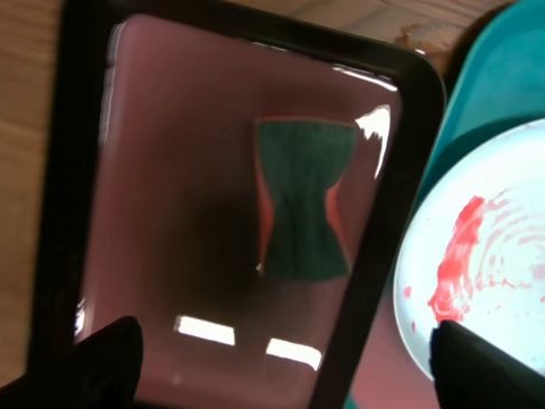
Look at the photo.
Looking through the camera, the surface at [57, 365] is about 68 millimeters away.
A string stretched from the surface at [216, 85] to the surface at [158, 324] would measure 160 millimeters.
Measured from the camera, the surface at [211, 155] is 222 millimeters away.
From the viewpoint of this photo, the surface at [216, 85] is 213 millimeters away.
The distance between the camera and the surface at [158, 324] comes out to 250 millimeters.
